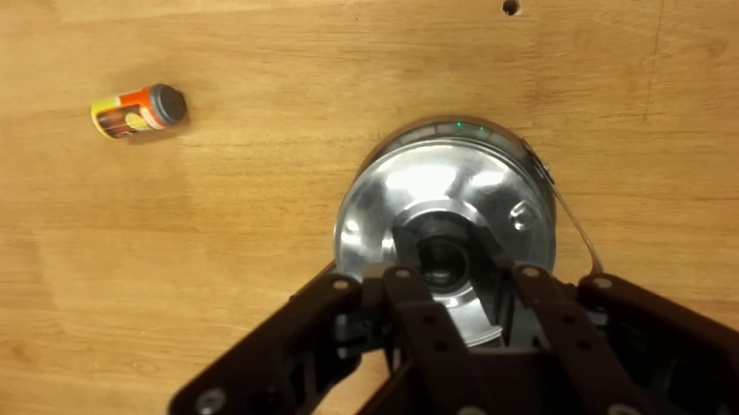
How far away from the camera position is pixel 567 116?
10.25 inches

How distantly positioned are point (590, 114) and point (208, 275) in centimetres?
30.0

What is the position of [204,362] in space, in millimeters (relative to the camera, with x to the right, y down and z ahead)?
(-145, 134, 368)

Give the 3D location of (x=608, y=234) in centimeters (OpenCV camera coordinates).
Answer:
(15.5, 1.7, 27.7)

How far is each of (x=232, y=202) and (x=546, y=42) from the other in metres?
0.24

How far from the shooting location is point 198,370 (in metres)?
0.37

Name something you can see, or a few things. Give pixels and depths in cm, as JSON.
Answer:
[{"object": "lid", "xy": [430, 175], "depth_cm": 18.0}, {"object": "small orange-labelled cylinder", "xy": [139, 112], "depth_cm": 28.0}, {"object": "kettle", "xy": [462, 131], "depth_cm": 18.4}]

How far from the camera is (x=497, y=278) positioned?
0.459 feet

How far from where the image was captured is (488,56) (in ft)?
0.85

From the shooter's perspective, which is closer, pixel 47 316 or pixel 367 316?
pixel 367 316

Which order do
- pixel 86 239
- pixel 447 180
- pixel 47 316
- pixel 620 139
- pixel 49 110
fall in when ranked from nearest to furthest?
pixel 447 180 → pixel 620 139 → pixel 49 110 → pixel 86 239 → pixel 47 316

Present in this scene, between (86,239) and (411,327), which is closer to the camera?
(411,327)

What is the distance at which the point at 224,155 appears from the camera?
309 mm

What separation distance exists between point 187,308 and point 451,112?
0.27 m

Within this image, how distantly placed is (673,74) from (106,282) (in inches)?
17.32

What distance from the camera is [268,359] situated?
0.292ft

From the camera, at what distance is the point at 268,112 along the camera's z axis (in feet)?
0.96

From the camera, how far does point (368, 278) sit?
0.13 m
